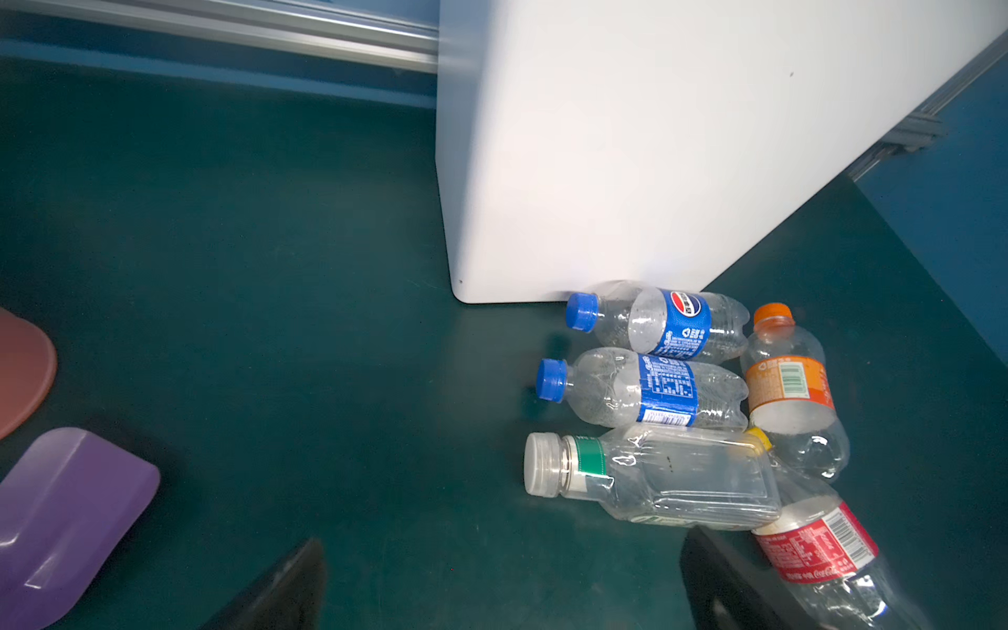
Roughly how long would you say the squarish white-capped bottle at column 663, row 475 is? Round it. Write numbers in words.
sixteen centimetres

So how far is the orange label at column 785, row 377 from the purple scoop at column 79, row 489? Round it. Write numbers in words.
forty-eight centimetres

